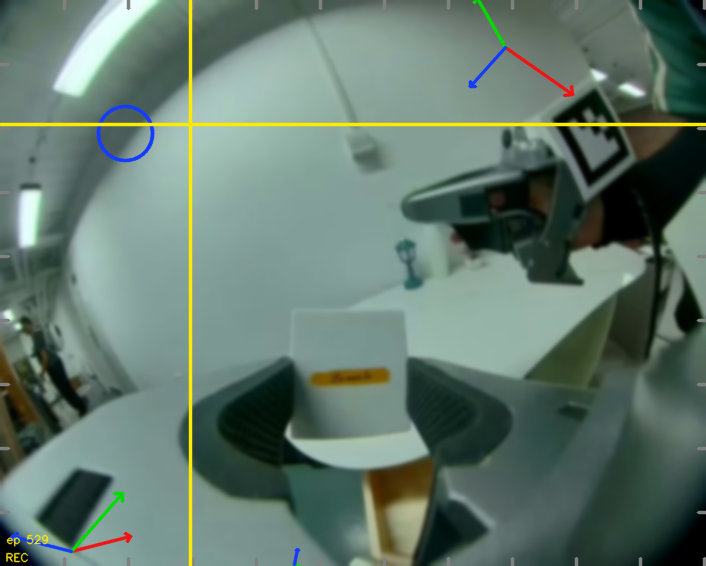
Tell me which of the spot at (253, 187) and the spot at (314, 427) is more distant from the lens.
spot at (253, 187)

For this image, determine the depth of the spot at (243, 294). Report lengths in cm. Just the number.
84.0

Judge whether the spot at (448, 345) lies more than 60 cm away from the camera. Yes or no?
no

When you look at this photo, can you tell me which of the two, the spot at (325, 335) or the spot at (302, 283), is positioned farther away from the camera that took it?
spot at (302, 283)

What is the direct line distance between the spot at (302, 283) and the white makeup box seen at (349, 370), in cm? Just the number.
74.5

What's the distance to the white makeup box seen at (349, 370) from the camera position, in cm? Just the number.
9.6

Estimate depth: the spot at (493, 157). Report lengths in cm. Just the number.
60.0

